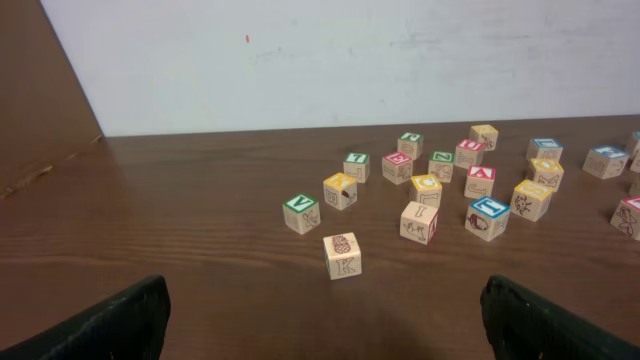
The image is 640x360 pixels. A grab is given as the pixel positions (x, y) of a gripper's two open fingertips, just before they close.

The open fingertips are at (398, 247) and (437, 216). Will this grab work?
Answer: Yes

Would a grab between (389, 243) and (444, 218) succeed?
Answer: Yes

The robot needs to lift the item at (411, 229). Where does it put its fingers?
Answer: [[395, 221], [443, 238]]

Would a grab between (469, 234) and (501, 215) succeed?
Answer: Yes

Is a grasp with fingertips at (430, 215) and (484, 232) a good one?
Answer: No

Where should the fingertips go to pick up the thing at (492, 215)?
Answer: [[456, 218], [515, 230]]

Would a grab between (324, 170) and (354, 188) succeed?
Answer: No

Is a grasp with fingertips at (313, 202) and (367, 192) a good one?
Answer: Yes

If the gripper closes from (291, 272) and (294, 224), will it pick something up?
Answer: No

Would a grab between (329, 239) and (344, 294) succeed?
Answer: Yes

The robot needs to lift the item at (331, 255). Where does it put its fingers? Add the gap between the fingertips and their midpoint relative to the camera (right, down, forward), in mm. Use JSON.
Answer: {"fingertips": [[315, 268], [368, 257]], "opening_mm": 53, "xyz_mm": [19, 80, 313]}

